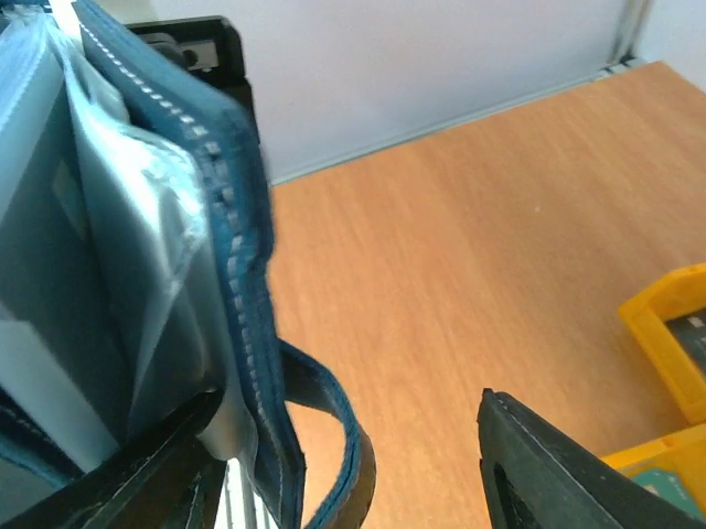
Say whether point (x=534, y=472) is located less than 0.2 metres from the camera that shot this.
yes
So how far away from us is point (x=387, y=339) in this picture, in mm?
504 millimetres
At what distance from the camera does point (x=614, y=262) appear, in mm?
501 millimetres
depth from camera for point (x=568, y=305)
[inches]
19.0 inches
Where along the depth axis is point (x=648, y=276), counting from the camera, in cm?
48.4 centimetres
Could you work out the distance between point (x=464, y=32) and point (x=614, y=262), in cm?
39.4 centimetres
